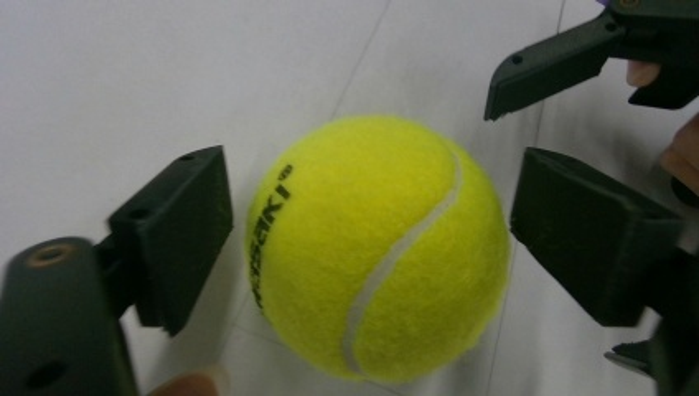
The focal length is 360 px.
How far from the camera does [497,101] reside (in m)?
0.12

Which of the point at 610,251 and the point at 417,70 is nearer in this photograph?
the point at 610,251

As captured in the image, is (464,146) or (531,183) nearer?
(531,183)

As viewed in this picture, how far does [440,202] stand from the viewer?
0.228 ft

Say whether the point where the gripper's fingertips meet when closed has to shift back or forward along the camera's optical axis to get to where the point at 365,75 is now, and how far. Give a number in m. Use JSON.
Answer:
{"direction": "forward", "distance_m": 0.047}

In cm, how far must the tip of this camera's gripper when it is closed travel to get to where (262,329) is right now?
5.6

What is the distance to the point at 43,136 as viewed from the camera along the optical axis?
0.11 metres

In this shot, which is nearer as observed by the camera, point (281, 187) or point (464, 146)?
point (281, 187)

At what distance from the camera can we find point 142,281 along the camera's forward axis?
0.07 m

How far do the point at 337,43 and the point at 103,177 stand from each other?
0.10m

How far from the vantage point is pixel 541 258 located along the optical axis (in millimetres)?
88

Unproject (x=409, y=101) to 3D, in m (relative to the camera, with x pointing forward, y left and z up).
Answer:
(0.158, -0.027, 0.043)

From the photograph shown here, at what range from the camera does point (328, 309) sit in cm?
6.7

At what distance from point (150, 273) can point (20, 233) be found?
6.6 centimetres

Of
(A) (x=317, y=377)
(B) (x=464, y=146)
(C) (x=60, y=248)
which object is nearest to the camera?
(C) (x=60, y=248)

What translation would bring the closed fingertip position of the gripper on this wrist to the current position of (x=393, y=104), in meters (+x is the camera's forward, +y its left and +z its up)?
(0.047, -0.014, 0.036)

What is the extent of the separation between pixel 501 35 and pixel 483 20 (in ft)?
0.04

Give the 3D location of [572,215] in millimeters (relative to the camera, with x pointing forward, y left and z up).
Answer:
(78, -49, -4)

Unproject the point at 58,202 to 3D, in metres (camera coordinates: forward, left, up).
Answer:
(0.105, 0.086, -0.001)

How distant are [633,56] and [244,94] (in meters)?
0.13

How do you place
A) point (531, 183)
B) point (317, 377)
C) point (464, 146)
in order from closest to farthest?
point (531, 183)
point (317, 377)
point (464, 146)

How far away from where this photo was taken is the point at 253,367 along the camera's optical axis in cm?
10.8

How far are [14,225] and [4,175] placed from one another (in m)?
0.01

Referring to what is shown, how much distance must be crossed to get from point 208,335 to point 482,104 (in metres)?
0.15

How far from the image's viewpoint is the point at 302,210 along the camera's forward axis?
0.07m

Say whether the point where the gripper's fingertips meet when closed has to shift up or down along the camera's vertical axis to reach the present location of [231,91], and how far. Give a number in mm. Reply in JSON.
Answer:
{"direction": "up", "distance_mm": 35}

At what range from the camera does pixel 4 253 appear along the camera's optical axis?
0.10 metres
